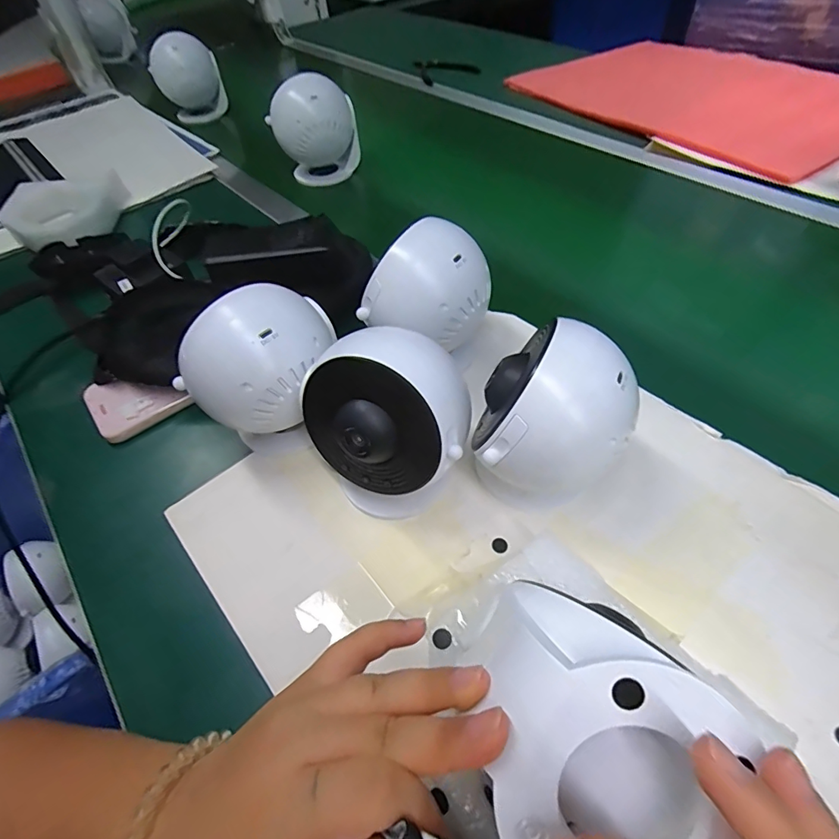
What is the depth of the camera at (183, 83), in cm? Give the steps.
Endpoints: (165, 32), (211, 122)
Real size ≈ 17.7 cm
Size in the image = √((211 − 165)² + (122 − 32)²) = 101 px
Focal length ≈ 480 px
Depth = focal length × real size ÷ size in the image = 480 × 17.7 ÷ 101 = 84.1 cm
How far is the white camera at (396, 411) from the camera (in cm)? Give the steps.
Endpoints: (385, 326), (387, 519)
Real size ≈ 12.8 cm
Size in the image = √((387 − 385)² + (519 − 326)²) = 193 px
Depth = focal length × real size ÷ size in the image = 480 × 12.8 ÷ 193 = 31.8 cm
